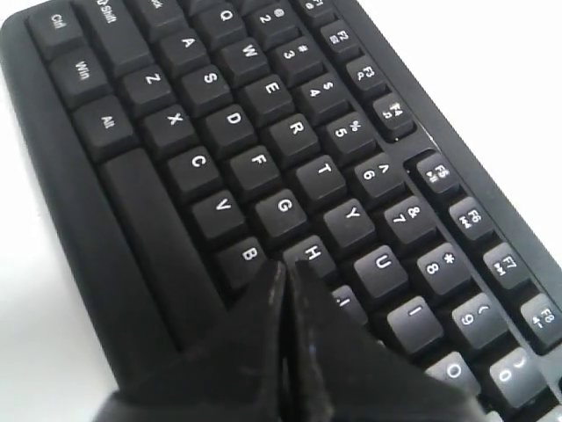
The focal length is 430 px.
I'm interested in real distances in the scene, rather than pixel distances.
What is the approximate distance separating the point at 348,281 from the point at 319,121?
6.1 centimetres

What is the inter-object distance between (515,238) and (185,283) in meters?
0.12

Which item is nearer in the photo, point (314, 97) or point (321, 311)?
point (321, 311)

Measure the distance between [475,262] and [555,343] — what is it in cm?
3.5

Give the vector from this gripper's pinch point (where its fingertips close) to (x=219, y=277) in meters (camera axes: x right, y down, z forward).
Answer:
(-0.022, -0.006, 0.022)

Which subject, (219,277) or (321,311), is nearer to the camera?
(321,311)

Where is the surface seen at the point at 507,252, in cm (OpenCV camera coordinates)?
(7.7, 2.0, 14.8)

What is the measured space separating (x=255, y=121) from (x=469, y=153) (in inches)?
3.22

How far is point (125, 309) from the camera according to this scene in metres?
0.14

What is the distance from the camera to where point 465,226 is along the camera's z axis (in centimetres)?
15.1

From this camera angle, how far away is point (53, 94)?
16.3 cm

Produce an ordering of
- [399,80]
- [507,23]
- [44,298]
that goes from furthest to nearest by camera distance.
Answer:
[507,23] → [399,80] → [44,298]

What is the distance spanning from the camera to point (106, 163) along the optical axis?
15.2 centimetres

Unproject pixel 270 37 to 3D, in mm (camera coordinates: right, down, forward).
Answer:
(-4, -62, 173)

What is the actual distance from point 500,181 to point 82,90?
0.17 meters

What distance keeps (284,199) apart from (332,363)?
0.290 ft

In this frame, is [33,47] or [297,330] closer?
[297,330]

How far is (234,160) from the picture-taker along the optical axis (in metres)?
0.15

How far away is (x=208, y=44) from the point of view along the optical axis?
172mm

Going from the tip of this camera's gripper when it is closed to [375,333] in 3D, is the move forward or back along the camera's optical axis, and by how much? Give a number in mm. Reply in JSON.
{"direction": "forward", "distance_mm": 19}

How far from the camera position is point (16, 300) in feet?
0.49

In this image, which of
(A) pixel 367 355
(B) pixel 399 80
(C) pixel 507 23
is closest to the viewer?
(A) pixel 367 355

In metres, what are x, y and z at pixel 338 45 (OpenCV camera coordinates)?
(0.023, -0.059, 0.173)

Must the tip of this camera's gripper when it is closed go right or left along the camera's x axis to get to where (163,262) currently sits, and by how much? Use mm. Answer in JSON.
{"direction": "left", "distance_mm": 40}

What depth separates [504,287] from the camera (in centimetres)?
14.4

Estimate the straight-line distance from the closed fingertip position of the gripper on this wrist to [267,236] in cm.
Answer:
3.3

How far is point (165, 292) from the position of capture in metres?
0.14
